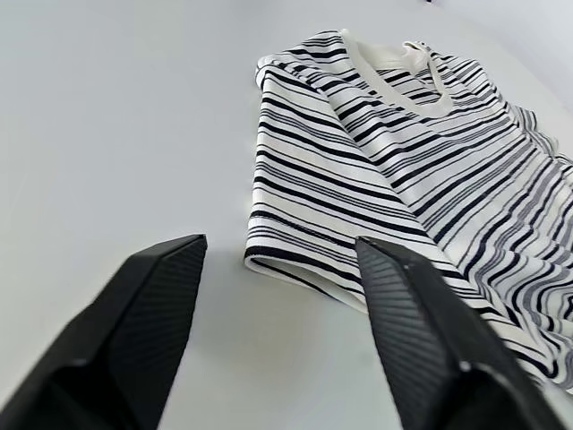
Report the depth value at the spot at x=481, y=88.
The spot at x=481, y=88 sits about 0.314 m away.
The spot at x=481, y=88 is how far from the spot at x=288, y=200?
The distance is about 0.324 m.
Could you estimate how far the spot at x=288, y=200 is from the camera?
The camera is 0.132 m from the spot at x=288, y=200.
